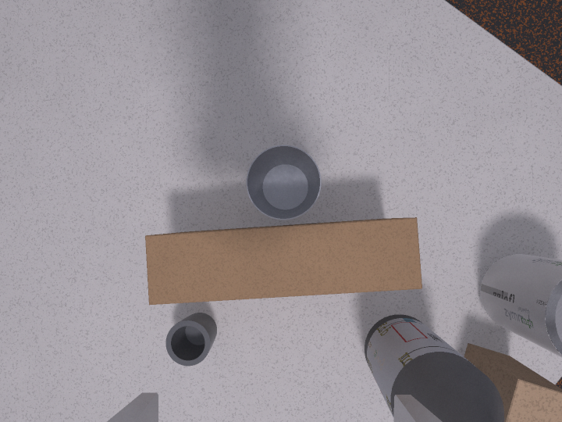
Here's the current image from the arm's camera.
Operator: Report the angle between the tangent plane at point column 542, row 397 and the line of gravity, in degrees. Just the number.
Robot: 90
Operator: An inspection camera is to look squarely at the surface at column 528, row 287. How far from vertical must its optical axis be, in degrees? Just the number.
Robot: 90
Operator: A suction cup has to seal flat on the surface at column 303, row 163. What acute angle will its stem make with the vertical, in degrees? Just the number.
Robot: 78
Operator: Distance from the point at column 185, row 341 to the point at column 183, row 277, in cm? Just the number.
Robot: 12.5
